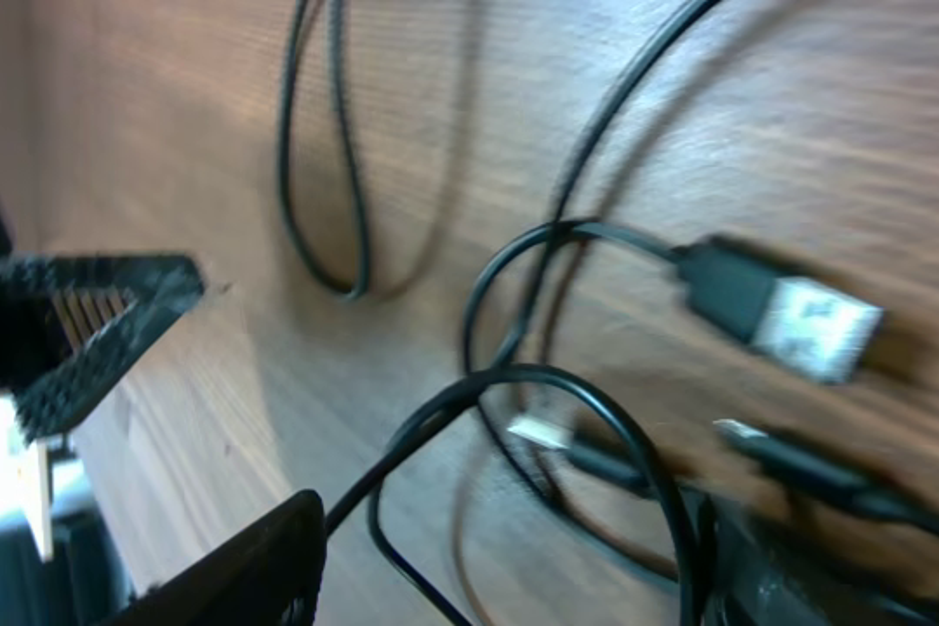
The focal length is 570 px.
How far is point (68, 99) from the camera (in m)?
0.449
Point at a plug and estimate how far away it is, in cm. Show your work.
Pixel: (779, 312)
Endpoints: (680, 259), (861, 352)
Apparent size = sqrt((861 - 680)**2 + (352 - 259)**2) = 203 px
True size ~ 3.2 cm
Distance from the camera = focal length * true size / apparent size = 570 * 3.2 / 203 = 9.0 cm
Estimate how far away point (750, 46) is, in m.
0.094
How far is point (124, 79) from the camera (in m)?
0.339
